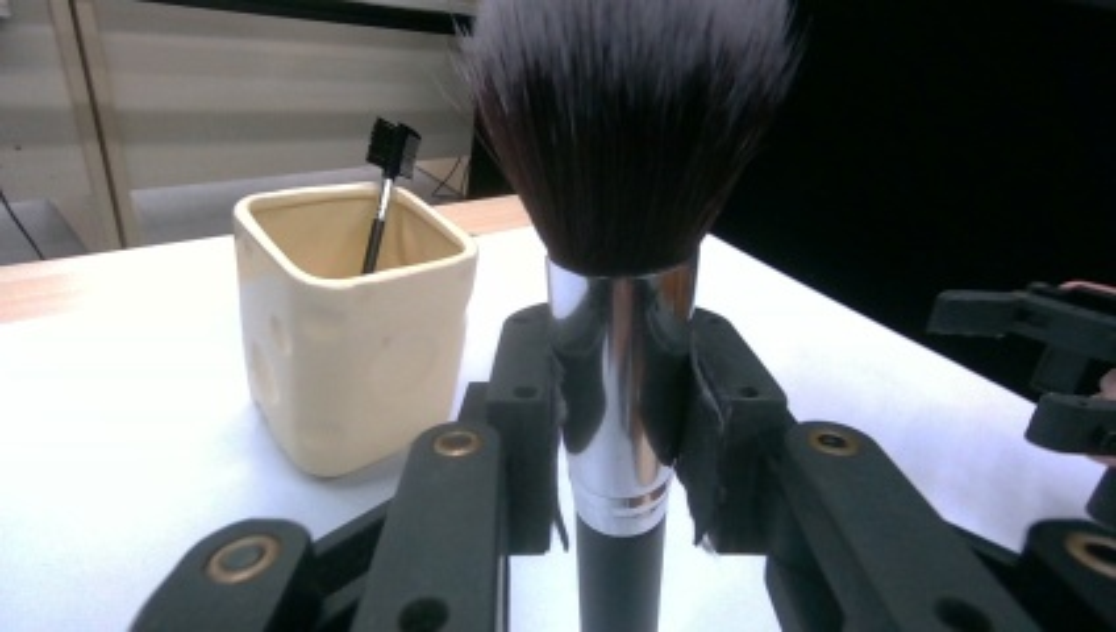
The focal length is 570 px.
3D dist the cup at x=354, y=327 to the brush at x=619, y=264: 6 inches
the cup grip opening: 4 inches
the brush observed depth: 3 inches
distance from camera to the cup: 8 inches
